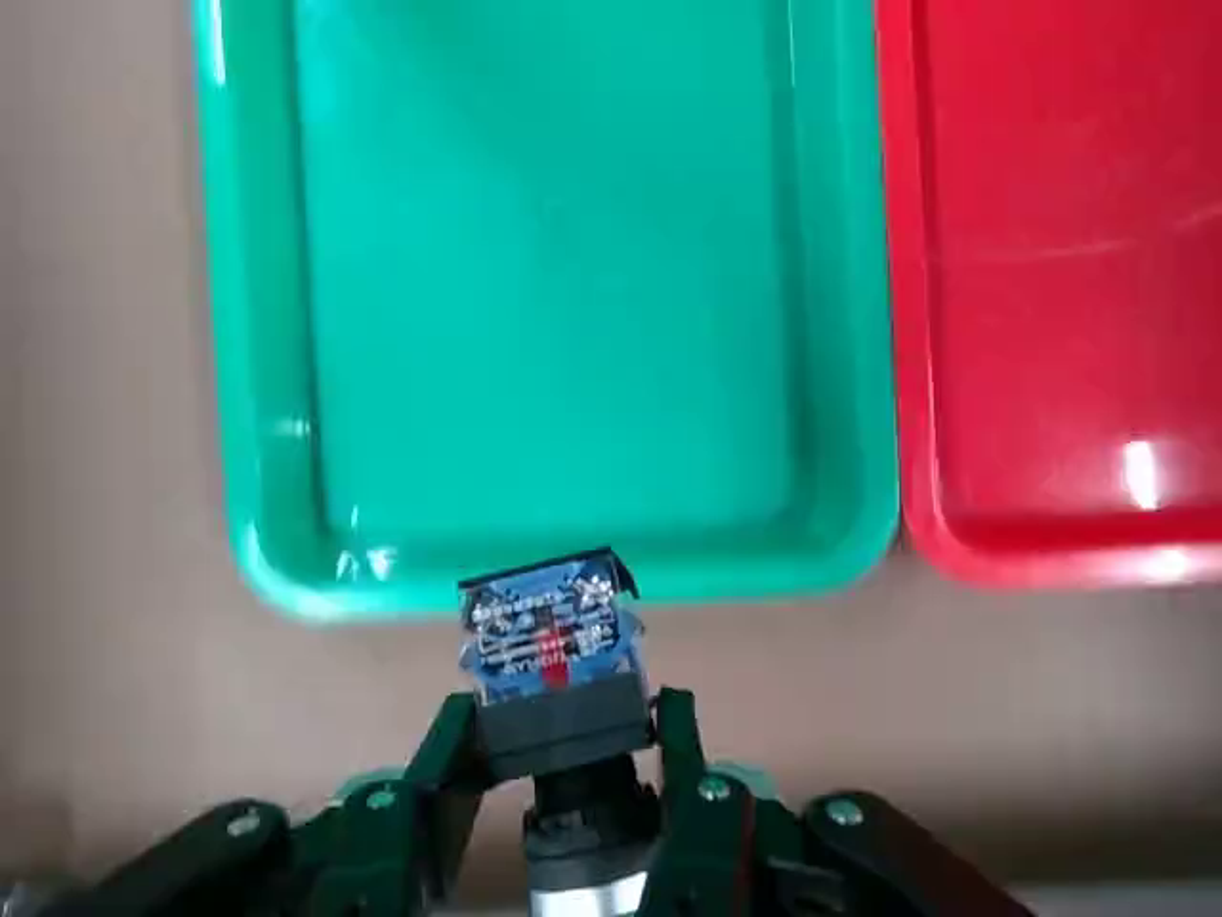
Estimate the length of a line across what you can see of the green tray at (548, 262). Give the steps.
Real span ~ 26.5 cm
Edge pixels: (214, 313), (884, 279)
Apparent span = sqrt((884 - 214)**2 + (313 - 279)**2) = 671 px
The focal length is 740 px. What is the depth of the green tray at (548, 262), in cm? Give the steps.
Distance from the camera = focal length * real span / apparent span = 740 * 26.5 / 671 = 29.2 cm
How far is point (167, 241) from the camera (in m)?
0.32
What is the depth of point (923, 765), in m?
0.31
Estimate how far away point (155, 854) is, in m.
0.10
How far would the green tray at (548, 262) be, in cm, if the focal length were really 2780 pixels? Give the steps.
Distance from the camera = focal length * real span / apparent span = 2780 * 26.5 / 671 = 109.8 cm
